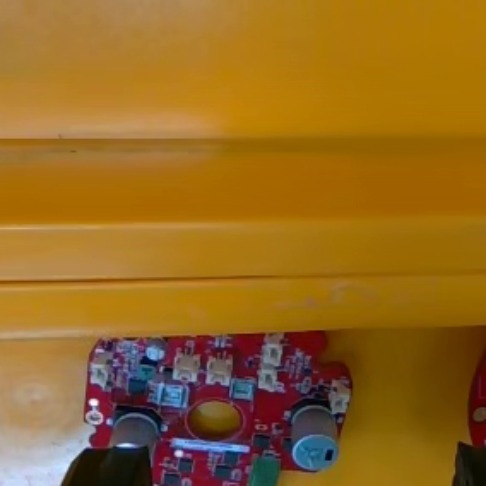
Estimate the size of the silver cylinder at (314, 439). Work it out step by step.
Physical size ~ 2.1 cm
Edge pixels: (314, 406), (314, 471)
Apparent size = 471 - 406 = 65 px
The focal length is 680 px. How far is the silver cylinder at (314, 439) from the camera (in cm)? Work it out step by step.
Depth = focal length * physical size / apparent size = 680 * 2.1 / 65 = 22.0 cm
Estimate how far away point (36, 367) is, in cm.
23.5
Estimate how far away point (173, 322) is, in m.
0.167
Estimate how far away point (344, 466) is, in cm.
25.6
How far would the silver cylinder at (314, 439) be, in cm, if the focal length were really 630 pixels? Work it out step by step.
Depth = focal length * physical size / apparent size = 630 * 2.1 / 65 = 20.4 cm
